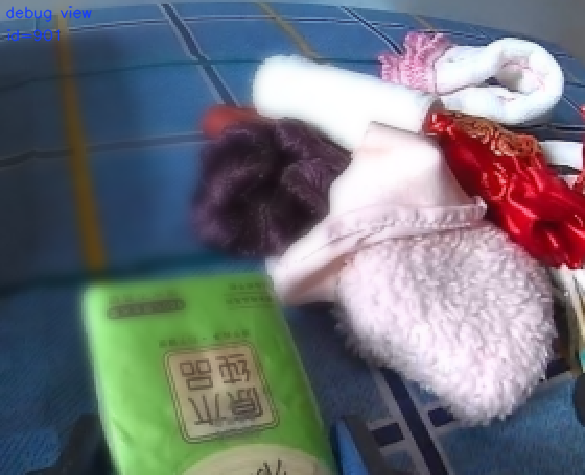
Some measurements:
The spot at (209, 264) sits seventeen centimetres from the camera.
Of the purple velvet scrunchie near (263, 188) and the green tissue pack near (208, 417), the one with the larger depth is the purple velvet scrunchie.
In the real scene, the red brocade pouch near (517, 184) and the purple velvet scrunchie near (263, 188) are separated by nine centimetres, point to point.
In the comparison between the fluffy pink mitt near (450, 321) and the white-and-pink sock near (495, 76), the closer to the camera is the fluffy pink mitt.
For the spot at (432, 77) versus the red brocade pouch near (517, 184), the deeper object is the spot at (432, 77).
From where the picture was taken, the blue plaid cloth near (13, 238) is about sixteen centimetres away.
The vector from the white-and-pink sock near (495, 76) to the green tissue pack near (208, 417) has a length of twenty-three centimetres.
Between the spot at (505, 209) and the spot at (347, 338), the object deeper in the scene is the spot at (505, 209).
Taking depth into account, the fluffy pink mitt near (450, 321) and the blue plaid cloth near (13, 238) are fifteen centimetres apart.
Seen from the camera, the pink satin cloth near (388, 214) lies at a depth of fifteen centimetres.
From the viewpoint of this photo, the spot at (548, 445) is fourteen centimetres away.
